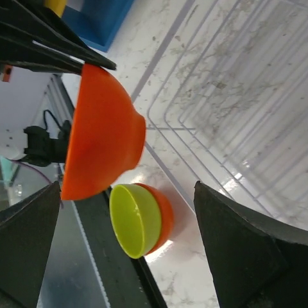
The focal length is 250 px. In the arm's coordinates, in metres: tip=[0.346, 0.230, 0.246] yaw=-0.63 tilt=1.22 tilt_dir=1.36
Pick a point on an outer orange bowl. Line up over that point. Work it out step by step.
Outer orange bowl: pixel (166, 215)
Where the gripper would land: (270, 191)
Error right in the picture ≈ -0.131 m
Error up in the picture ≈ -0.031 m
Picture right, in the arm's axes = (cos(yaw), sin(yaw)) = (cos(-0.63), sin(-0.63)) = (0.808, -0.589)
Picture up, in the arm's axes = (-sin(yaw), cos(yaw)) = (0.589, 0.808)
Move = error right · picture right + error up · picture up = -0.131 · (0.808, -0.589) + (-0.031) · (0.589, 0.808) = (-0.124, 0.052) m
New position = tip + move = (0.346, 0.230) + (-0.124, 0.052) = (0.222, 0.282) m
Distance to move = √((-0.124)² + 0.052²) = 0.134 m
Already lined up (within 0.02 m)? 0.134 ≥ 0.02, so no
